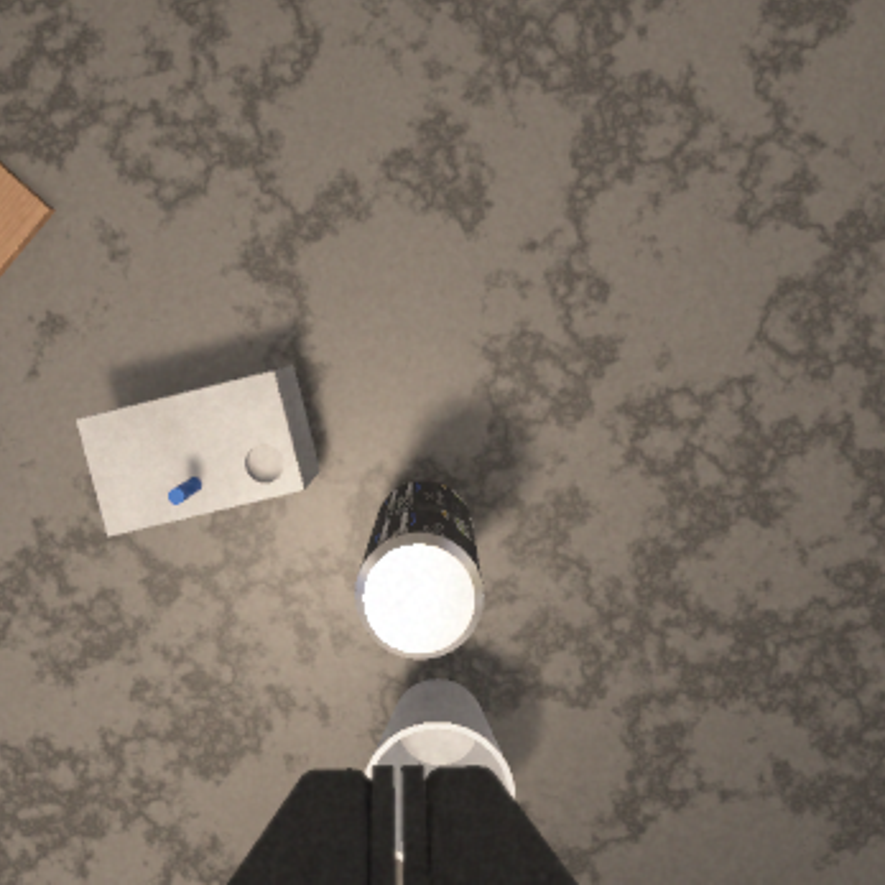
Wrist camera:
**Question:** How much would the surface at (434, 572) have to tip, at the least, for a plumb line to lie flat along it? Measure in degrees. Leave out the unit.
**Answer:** 90

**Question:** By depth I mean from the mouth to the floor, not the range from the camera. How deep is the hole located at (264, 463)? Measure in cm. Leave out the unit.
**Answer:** 1

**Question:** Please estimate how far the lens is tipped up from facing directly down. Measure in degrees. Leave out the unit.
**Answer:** 7

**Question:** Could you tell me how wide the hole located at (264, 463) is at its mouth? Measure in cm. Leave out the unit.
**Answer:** 2

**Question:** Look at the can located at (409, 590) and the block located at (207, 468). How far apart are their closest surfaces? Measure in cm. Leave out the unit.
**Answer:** 4

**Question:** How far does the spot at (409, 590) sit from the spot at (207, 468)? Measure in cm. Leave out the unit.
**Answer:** 13

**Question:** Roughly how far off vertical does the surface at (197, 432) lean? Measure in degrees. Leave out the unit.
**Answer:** 90

